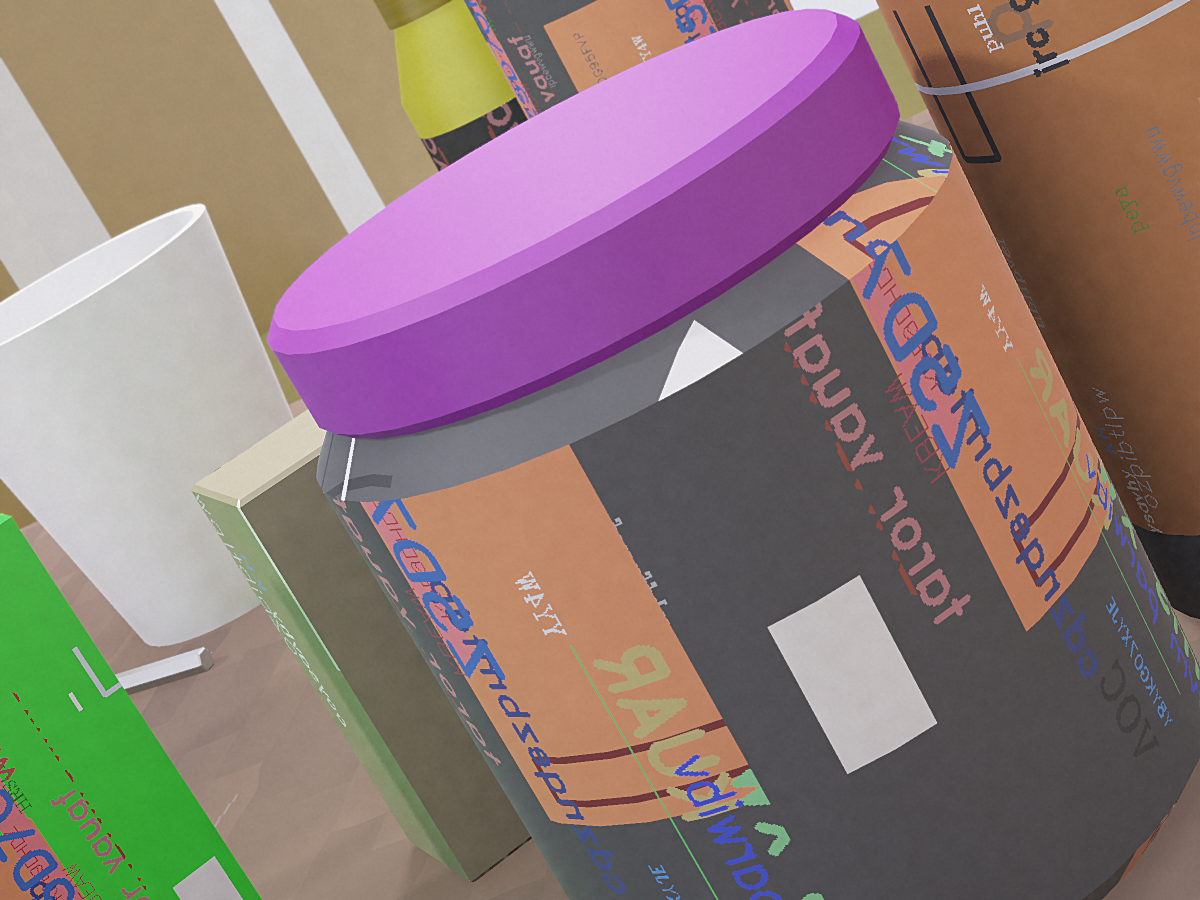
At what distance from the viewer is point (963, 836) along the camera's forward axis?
0.256m

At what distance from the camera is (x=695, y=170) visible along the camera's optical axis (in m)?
0.238

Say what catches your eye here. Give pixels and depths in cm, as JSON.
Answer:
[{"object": "jar", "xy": [747, 496], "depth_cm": 24.2}]

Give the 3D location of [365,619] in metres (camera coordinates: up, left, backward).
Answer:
(-0.026, 0.036, -0.345)

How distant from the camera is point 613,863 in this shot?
0.269m

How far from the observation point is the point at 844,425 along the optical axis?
243 millimetres

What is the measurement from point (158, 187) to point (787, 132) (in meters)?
4.838

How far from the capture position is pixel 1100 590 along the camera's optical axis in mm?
266

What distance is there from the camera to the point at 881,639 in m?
0.249

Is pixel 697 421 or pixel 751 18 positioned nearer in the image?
pixel 697 421

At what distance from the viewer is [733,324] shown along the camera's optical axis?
0.240m

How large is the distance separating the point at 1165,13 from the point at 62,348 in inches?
12.04

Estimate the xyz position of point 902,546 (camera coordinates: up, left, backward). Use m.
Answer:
(-0.011, -0.033, -0.248)

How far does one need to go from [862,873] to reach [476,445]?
2.60 inches

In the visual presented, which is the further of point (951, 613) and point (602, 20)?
point (602, 20)

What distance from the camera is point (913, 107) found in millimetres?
3985
